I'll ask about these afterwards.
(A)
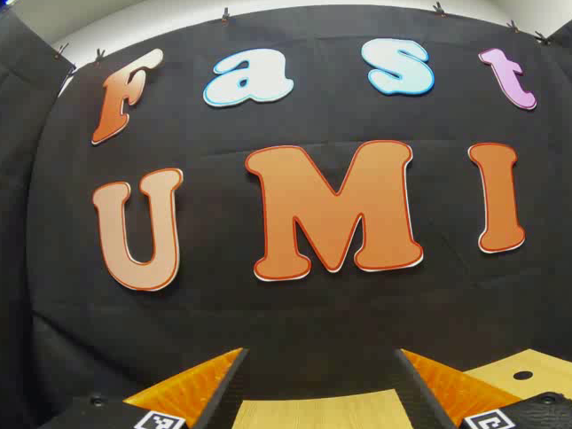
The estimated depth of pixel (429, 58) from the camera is 60.5 cm.
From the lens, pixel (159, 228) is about 63.6 cm away.
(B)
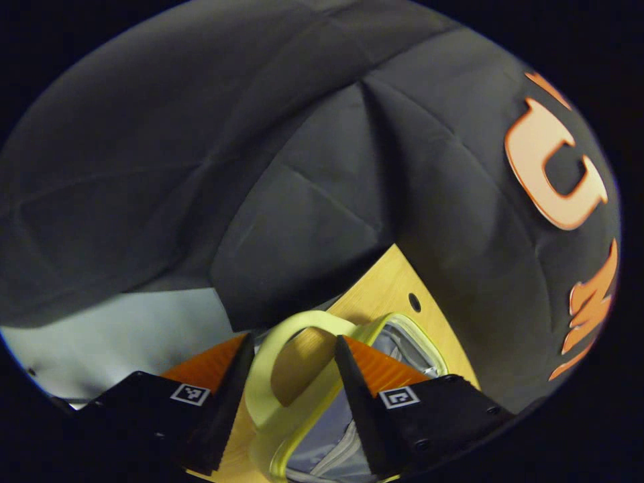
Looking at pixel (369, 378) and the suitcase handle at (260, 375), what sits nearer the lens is pixel (369, 378).
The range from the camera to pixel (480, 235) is 45.7 cm.
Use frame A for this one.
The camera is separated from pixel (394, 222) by 58.3 cm.
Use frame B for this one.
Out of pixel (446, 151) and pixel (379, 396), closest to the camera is pixel (379, 396).
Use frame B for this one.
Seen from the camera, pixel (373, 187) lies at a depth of 58.8 cm.
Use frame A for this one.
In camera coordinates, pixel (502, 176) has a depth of 54.0 cm.
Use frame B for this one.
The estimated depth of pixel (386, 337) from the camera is 31.0 cm.
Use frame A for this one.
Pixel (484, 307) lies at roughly 55.1 cm from the camera.
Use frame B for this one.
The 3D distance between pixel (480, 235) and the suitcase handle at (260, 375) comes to 58.7 cm.
